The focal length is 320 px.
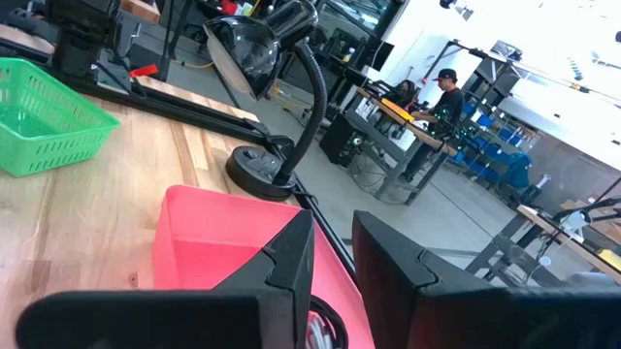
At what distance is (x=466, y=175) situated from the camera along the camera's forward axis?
481.8cm

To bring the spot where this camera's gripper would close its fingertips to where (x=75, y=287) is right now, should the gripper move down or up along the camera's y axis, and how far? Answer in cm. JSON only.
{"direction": "down", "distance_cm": 7.5}

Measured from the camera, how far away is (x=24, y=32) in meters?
0.559

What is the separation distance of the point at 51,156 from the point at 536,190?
5.200 metres

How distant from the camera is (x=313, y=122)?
0.508 meters

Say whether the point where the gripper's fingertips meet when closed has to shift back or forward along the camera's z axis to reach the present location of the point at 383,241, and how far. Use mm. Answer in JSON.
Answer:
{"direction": "back", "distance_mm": 29}

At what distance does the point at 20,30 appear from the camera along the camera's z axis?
0.561m

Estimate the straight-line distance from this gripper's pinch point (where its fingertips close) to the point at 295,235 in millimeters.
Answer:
29

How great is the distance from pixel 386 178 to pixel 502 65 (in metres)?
2.572

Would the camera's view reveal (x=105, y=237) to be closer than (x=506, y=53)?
Yes

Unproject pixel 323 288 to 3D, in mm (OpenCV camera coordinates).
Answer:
(18, 145, 394)

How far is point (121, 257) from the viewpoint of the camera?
0.296 m

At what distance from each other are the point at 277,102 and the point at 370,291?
171.17 inches

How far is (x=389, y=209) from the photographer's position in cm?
318.8

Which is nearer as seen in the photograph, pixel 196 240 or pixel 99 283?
pixel 99 283

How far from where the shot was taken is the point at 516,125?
4.451 m

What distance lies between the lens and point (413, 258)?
7.1cm

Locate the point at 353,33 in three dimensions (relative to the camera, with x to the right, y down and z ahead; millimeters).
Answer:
(630, -1993, 4478)

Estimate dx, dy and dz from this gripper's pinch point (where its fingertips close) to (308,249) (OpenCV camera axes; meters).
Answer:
(-0.011, 0.000, -0.033)

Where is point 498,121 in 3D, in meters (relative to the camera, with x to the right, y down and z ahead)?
(2.755, -0.750, 4.561)

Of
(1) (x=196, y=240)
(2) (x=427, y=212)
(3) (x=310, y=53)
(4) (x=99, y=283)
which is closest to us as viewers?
(4) (x=99, y=283)

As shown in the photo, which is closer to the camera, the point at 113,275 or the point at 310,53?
the point at 113,275

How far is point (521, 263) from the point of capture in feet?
6.543

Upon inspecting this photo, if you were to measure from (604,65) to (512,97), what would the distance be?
99.9 centimetres

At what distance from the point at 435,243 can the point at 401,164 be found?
0.857m

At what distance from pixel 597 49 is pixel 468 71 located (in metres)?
1.468

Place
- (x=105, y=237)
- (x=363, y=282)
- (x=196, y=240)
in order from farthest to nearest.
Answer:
(x=196, y=240), (x=105, y=237), (x=363, y=282)
